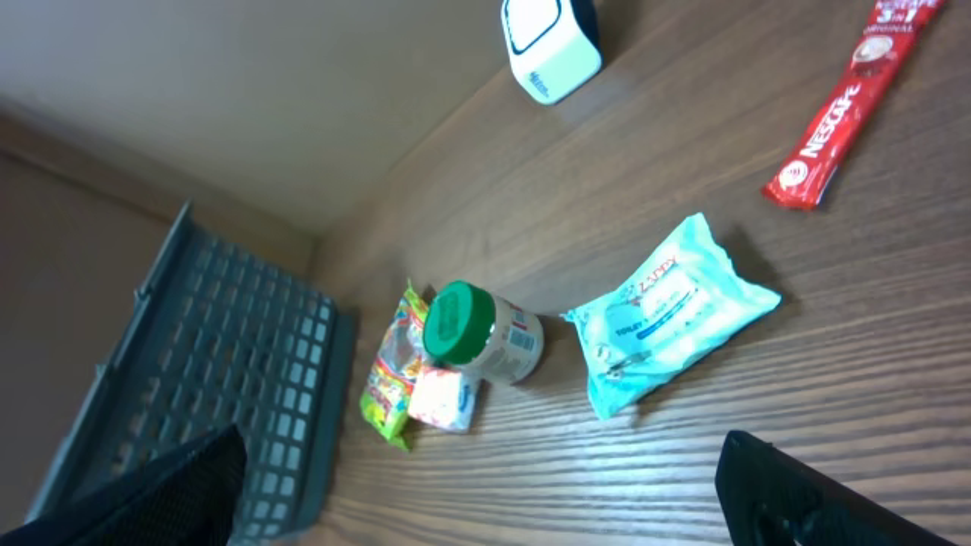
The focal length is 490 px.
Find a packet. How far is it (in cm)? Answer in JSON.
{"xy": [662, 320], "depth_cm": 30.8}
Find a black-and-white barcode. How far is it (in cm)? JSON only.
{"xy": [521, 338], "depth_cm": 38.6}
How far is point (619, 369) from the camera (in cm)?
30.7
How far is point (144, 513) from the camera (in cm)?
6.8
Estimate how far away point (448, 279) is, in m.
0.59
